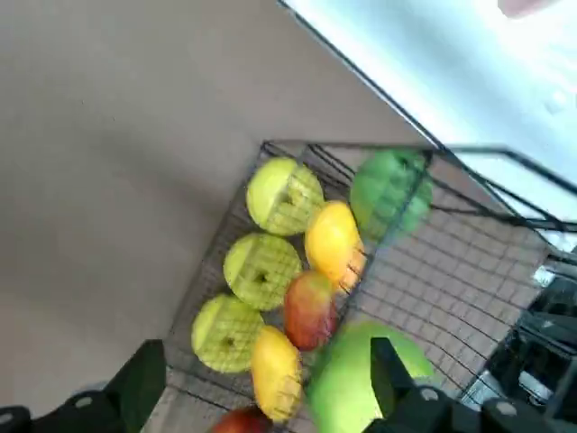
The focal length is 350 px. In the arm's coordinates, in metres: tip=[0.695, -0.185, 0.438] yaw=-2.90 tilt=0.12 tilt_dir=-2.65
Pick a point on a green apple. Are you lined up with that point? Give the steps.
Green apple: pixel (285, 198)
Where the gripper would land: (255, 234)
Error right in the image: about 0.041 m
Error up in the image: about 0.054 m
Image right, in the arm's axes = (cos(yaw), sin(yaw)) = (cos(-2.90), sin(-2.90)) = (-0.971, -0.239)
Image up, in the arm's axes = (-sin(yaw), cos(yaw)) = (0.239, -0.971)
Move = error right * image right + error up * image up = 0.041 * (-0.971, -0.239) + 0.054 * (0.239, -0.971) = (-0.027, -0.062) m
New position = tip + move = (0.695, -0.185) + (-0.027, -0.062) = (0.668, -0.247) m
Length of the move = sqrt((-0.027)^2 + (-0.062)^2) = 0.068 m
Lined up (within 0.02 m)? 0.068 >= 0.02, so no
